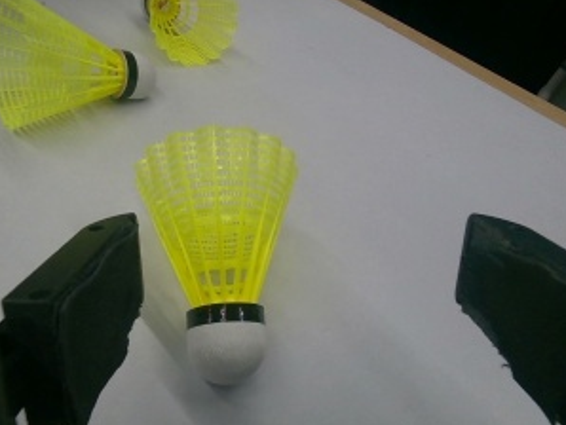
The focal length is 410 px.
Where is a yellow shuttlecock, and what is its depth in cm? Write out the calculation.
Pixel: (217, 175)
Edges: (203, 128), (265, 337)
Apparent span = √((265 - 203)² + (337 - 128)²) = 218 px
True span ≈ 7.3 cm
Distance = focal length × true span / apparent span = 410 × 7.3 / 218 = 13.7 cm
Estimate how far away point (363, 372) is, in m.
0.16
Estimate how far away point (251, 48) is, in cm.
32.7
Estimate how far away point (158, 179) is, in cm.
14.4
